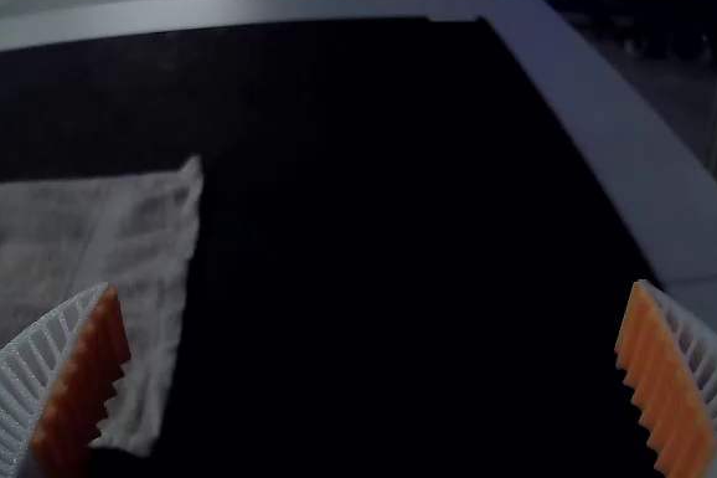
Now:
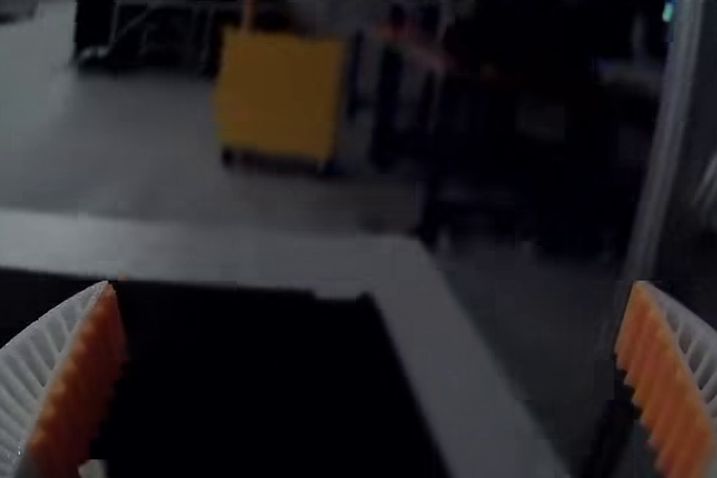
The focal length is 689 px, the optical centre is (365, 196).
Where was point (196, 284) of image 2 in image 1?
[307, 20]
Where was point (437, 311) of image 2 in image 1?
[556, 31]
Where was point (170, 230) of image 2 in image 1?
out of view
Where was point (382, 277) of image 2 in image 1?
[497, 8]
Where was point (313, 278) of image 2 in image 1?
[427, 10]
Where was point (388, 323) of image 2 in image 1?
[510, 38]
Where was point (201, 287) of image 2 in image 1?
[312, 22]
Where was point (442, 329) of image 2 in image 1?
[564, 43]
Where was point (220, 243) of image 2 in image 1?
out of view
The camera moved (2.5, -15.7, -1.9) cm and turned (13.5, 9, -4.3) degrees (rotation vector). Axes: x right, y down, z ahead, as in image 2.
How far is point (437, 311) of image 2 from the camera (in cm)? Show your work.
Same point in image 1: (556, 31)
Lens distortion: too large to triangulate
Estimated depth: about 95.7 cm
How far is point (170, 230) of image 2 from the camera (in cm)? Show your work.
Same point in image 1: out of view, so can't triangulate
Estimated depth: about 111.3 cm
